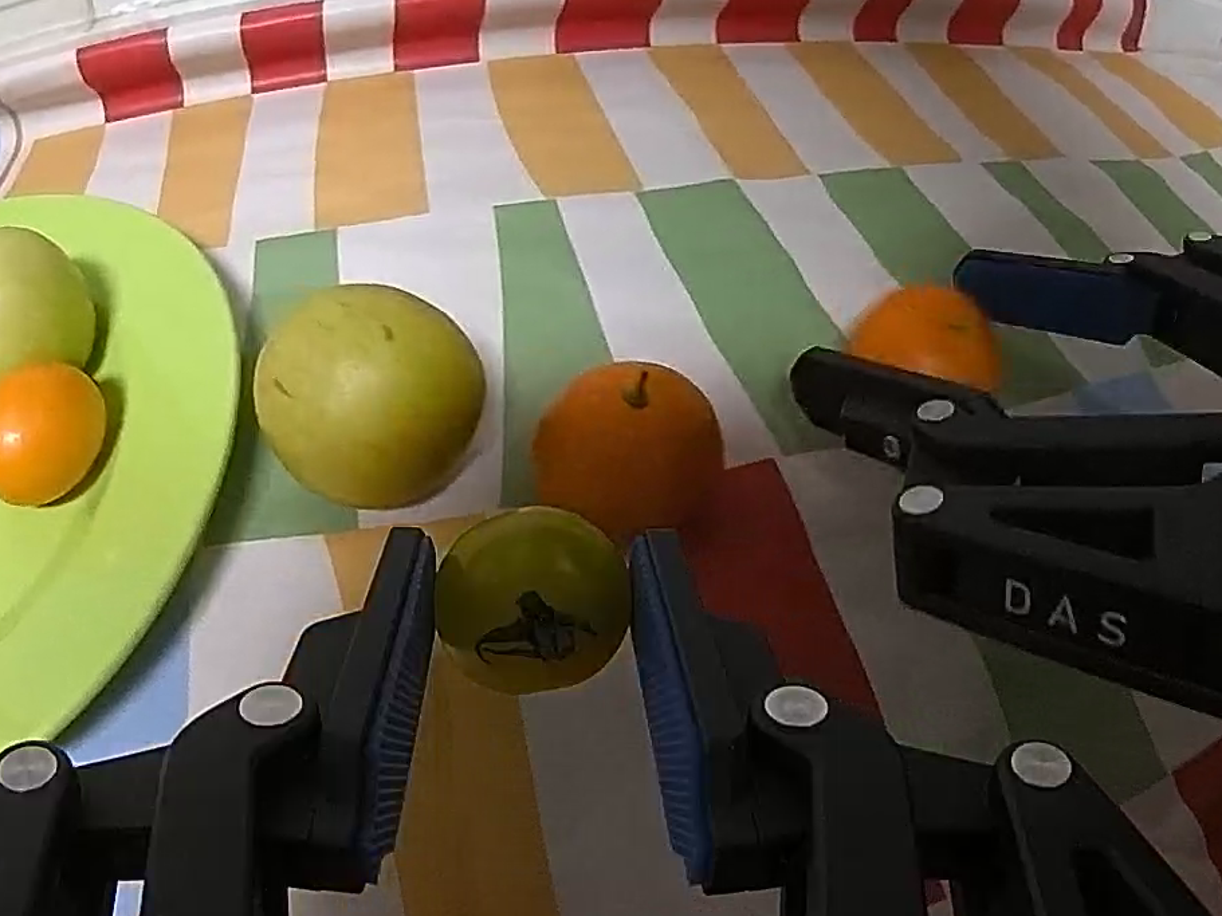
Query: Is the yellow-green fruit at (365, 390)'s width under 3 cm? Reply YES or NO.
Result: NO
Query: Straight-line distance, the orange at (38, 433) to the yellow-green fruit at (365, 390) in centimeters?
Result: 8.3 cm
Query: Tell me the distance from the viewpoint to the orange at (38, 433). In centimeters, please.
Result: 16.6 cm
